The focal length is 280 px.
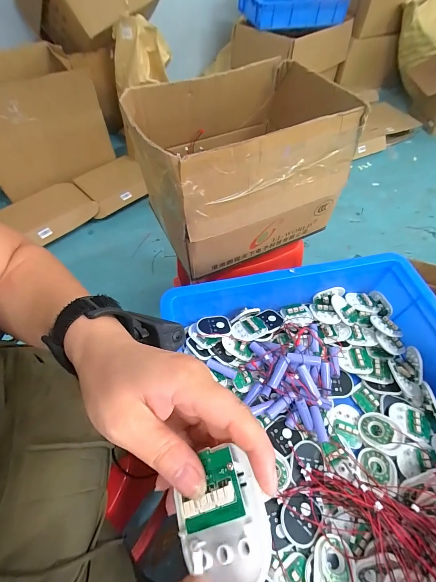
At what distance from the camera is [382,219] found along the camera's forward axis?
1.409 metres

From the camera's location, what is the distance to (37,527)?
0.805ft

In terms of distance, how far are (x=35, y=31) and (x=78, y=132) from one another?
2.168ft

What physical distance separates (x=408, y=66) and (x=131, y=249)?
193.7 centimetres

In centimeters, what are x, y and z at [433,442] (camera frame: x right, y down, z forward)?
(31.1, 21.8, 40.4)

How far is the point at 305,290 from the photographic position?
19.81 inches

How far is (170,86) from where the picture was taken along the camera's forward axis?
50.5 centimetres

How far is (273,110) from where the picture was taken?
0.598 metres

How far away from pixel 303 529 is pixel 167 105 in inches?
28.24

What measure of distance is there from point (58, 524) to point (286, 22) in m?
2.266

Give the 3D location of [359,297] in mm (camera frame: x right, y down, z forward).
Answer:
(265, 12, 525)

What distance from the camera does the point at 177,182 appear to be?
0.390m

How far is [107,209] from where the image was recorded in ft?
4.967

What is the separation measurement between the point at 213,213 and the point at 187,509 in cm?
38.9

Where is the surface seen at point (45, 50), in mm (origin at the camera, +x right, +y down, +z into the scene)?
(-867, -1207, 1411)

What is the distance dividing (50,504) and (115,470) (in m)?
0.220

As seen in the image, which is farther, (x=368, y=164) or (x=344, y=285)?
(x=368, y=164)

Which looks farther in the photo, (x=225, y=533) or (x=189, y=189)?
(x=189, y=189)

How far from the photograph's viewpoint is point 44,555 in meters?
0.245

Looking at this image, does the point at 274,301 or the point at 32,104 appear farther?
the point at 32,104

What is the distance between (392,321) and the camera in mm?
494

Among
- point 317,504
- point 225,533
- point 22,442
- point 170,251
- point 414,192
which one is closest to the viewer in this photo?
point 225,533

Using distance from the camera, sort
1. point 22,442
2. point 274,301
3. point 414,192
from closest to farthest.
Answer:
1. point 22,442
2. point 274,301
3. point 414,192
